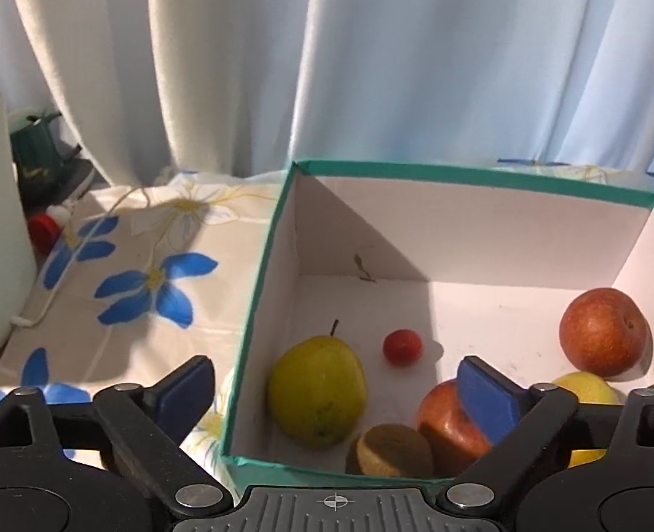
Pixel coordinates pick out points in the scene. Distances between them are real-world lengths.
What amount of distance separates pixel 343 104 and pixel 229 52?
0.418ft

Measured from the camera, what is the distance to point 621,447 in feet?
0.22

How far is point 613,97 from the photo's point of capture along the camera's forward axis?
45.7cm

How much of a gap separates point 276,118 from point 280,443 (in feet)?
1.09

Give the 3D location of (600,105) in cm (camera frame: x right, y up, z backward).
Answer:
(33.8, 19.6, -46.9)

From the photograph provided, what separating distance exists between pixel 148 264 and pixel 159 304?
0.05 m

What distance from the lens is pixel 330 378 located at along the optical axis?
241 mm

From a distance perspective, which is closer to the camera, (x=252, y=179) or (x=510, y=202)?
(x=510, y=202)

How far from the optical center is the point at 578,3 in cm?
37.9

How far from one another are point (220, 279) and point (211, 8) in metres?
0.24

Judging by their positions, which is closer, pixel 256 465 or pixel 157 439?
pixel 157 439

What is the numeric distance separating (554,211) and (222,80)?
0.32m

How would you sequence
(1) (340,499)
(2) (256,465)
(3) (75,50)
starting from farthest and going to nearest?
1. (3) (75,50)
2. (2) (256,465)
3. (1) (340,499)

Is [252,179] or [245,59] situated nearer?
[245,59]

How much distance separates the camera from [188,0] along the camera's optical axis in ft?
1.11

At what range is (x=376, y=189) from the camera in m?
0.31

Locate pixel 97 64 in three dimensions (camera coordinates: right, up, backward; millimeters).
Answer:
(-228, 197, -382)

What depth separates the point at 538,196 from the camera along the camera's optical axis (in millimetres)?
300

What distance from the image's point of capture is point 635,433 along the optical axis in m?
0.07

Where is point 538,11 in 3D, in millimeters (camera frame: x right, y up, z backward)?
(223, 267, -393)

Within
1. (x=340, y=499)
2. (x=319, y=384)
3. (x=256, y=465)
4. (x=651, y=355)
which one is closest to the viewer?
(x=340, y=499)

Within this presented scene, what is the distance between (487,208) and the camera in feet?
1.03

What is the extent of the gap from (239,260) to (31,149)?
0.28 meters
